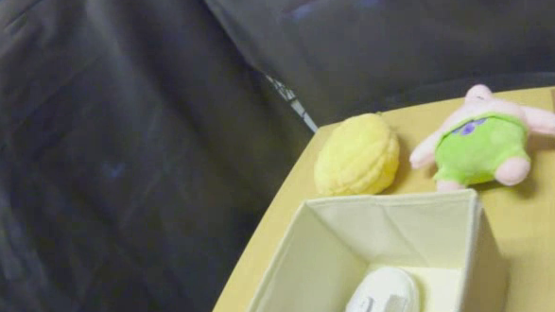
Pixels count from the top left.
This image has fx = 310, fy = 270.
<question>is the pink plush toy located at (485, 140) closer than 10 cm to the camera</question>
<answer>No.</answer>
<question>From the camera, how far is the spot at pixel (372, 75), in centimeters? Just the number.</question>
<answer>77.7</answer>
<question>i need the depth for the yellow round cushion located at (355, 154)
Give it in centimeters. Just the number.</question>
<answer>50.4</answer>
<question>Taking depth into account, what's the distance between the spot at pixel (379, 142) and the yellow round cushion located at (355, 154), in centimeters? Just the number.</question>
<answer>4.7</answer>
